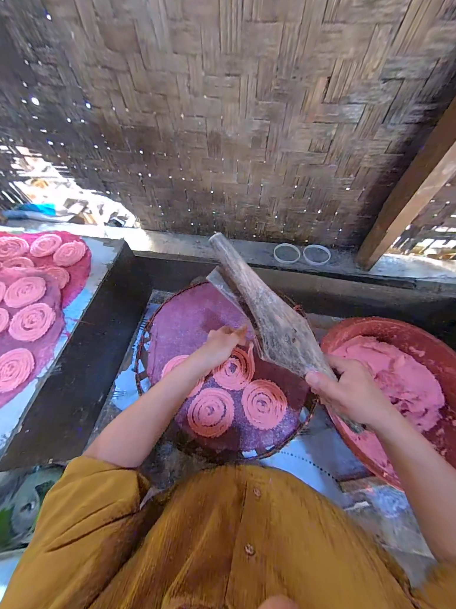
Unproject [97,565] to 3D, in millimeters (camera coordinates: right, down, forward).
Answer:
(-112, 223, 185)

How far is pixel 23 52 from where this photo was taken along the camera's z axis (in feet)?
1.492

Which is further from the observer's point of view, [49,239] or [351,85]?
[49,239]

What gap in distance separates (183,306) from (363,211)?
22.68 inches

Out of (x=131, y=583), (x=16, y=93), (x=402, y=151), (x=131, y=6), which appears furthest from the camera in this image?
(x=16, y=93)

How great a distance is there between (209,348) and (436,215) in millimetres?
732

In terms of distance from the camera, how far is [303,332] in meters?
0.279

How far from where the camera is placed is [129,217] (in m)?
0.882

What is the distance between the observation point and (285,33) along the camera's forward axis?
35.6 centimetres

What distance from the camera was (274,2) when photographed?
332mm

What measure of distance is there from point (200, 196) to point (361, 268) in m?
0.561

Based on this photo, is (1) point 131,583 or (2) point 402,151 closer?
(1) point 131,583

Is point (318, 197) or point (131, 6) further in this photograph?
point (318, 197)

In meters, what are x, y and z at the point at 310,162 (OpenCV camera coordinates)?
(0.201, -0.343, 0.522)

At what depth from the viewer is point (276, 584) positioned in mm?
199

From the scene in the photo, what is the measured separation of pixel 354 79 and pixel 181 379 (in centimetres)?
60.4

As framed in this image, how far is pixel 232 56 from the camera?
390 millimetres

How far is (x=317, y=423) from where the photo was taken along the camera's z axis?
1.827ft

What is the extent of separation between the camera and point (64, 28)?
16.04 inches

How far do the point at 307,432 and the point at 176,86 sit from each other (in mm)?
841

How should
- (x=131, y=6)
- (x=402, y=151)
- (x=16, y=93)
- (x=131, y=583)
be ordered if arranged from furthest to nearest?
(x=16, y=93), (x=402, y=151), (x=131, y=6), (x=131, y=583)

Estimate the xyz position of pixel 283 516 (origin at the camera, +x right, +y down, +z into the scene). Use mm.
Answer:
(69, 262, 266)

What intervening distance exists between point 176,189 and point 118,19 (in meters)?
0.322
